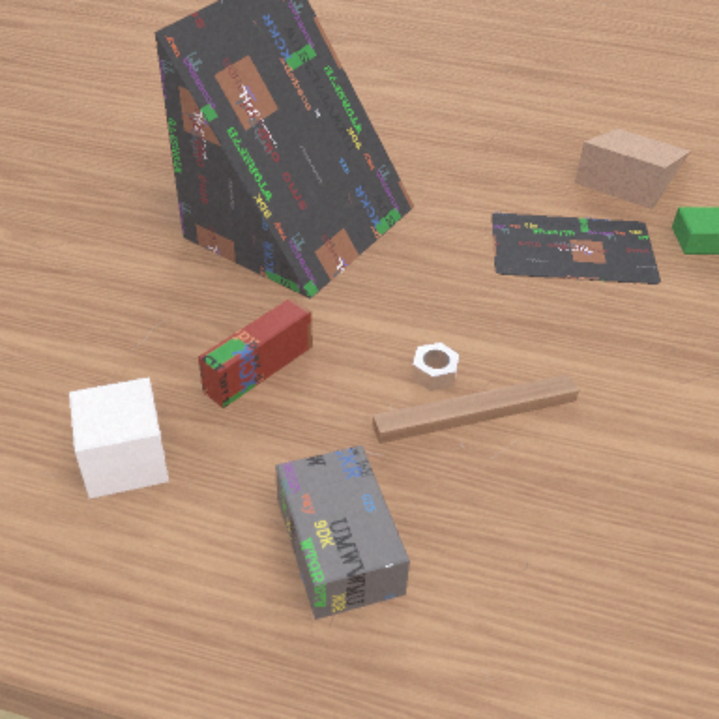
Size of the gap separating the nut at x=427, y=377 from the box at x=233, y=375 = 4.9 cm
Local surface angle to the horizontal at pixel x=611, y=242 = 0°
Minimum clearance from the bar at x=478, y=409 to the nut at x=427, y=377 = 1.2 cm
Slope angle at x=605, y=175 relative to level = 90°
